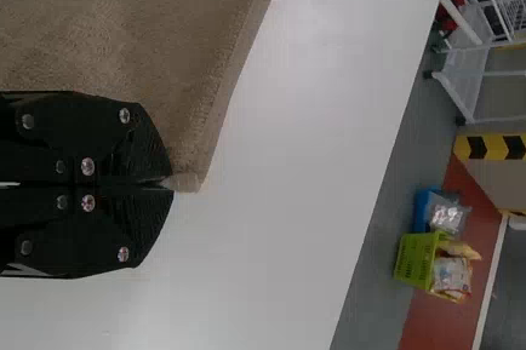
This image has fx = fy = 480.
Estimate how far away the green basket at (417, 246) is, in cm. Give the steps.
Real size ~ 22.0 cm
Edges: (409, 283), (426, 232)
Size in the image = sqrt((426 - 409)**2 + (283 - 232)**2) = 54 px
Depth = focal length * real size / size in the image = 480 * 22.0 / 54 = 195.6 cm
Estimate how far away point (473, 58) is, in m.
2.33
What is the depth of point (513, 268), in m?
3.21
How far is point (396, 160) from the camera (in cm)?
202.5
